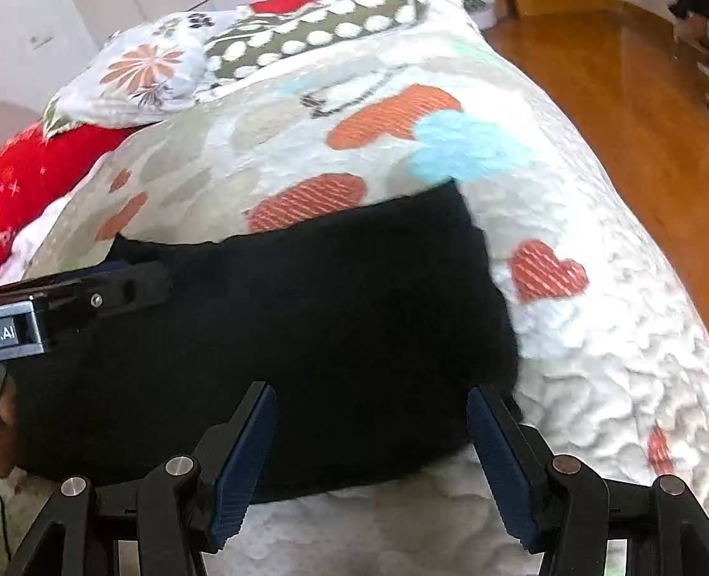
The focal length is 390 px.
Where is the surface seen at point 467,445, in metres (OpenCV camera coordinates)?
(0.045, 0.063, 0.142)

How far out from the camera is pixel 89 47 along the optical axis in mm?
1673

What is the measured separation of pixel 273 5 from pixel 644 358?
3.681ft

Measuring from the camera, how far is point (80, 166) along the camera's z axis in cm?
68.9

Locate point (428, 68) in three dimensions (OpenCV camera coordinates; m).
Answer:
(0.077, -0.236, 0.364)

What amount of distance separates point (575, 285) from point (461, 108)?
185 millimetres

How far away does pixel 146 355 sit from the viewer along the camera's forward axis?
22.1 centimetres

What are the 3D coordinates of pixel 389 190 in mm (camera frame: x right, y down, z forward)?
(23, -66, 254)

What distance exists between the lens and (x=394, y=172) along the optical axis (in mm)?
262

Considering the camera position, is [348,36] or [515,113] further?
[348,36]

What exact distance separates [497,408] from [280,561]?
0.371ft

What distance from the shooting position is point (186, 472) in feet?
0.23

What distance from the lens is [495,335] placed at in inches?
6.29

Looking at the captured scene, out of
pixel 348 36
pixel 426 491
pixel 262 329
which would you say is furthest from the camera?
pixel 348 36

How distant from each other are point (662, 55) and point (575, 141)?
200.9 centimetres

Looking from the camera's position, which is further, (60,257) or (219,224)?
(60,257)

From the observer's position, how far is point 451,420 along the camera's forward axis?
0.14 meters

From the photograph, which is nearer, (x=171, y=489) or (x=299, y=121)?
(x=171, y=489)

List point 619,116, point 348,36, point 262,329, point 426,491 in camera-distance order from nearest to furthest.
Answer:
point 426,491 < point 262,329 < point 348,36 < point 619,116

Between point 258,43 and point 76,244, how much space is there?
44.8 centimetres

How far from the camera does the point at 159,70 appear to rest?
0.64m

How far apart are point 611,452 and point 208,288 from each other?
23.7cm

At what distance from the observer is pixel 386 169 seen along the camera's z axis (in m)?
0.27
